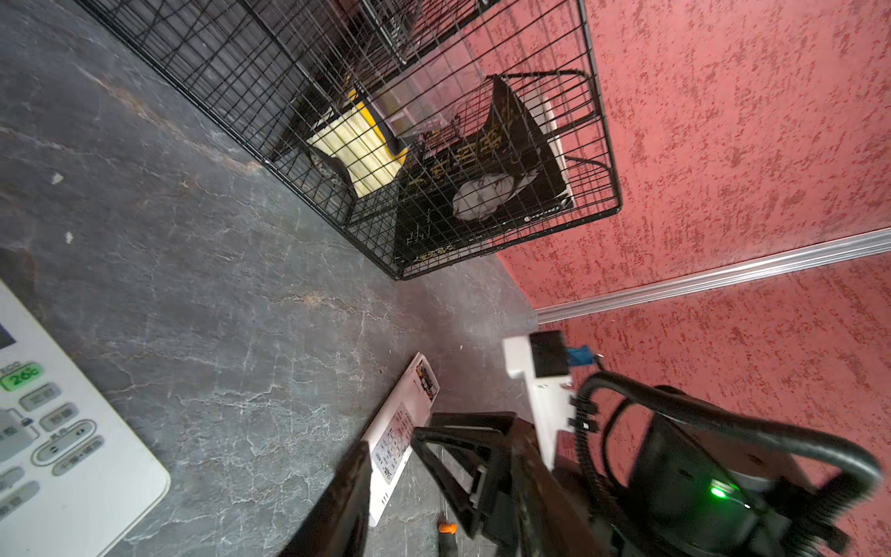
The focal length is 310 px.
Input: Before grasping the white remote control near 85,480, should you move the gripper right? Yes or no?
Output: No.
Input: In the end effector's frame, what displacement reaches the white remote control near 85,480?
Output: 153 mm left / 46 mm down / 24 mm forward.
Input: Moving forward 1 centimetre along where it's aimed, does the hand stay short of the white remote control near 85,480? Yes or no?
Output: Yes.
